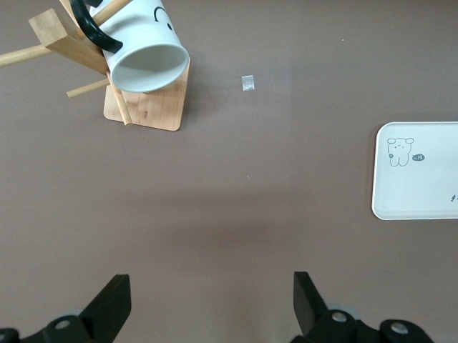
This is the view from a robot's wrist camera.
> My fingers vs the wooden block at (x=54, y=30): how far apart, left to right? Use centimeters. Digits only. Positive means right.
-14.9
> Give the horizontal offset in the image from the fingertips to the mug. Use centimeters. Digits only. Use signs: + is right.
-10.0
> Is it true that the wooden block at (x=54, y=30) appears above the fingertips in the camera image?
yes
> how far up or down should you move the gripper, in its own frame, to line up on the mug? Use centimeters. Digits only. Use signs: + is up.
19.8
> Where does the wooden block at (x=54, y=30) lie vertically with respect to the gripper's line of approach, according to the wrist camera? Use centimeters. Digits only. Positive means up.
18.5
